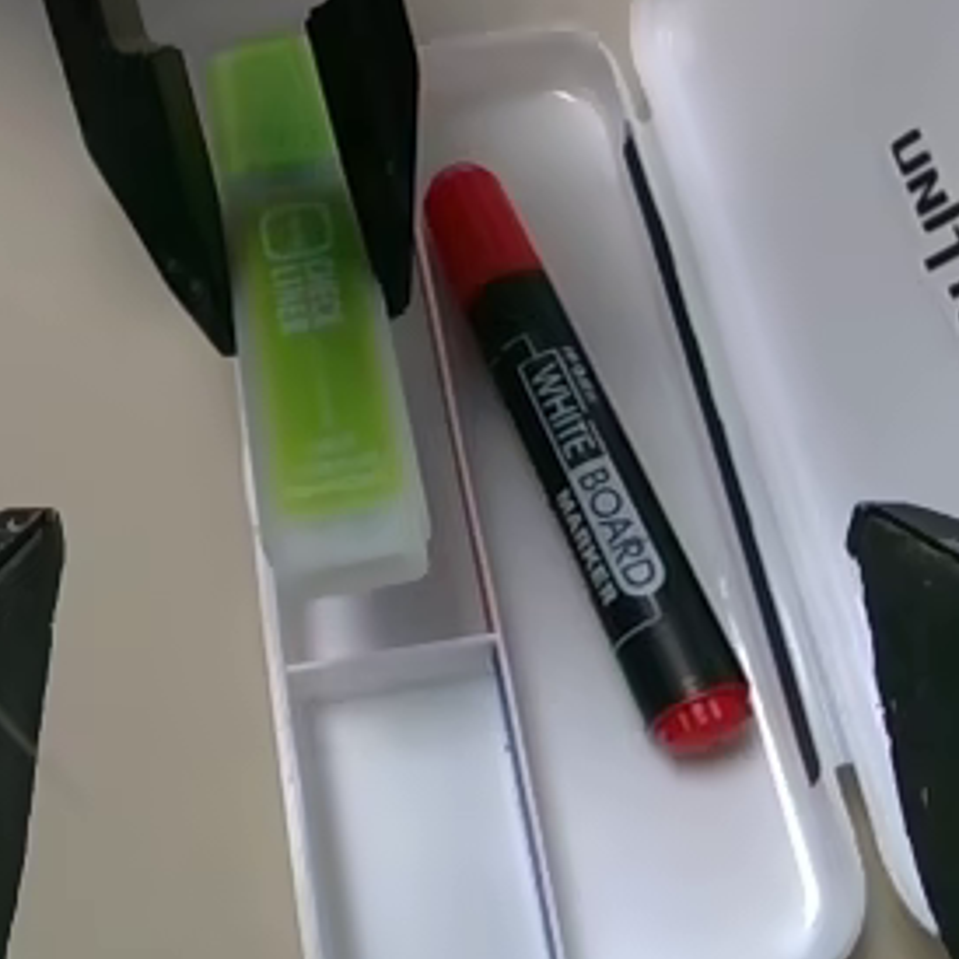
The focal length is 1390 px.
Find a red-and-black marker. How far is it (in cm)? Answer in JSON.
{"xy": [680, 670], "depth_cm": 22.4}
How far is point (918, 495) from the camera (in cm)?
21.6
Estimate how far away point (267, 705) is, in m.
0.24
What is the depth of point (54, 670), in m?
0.25
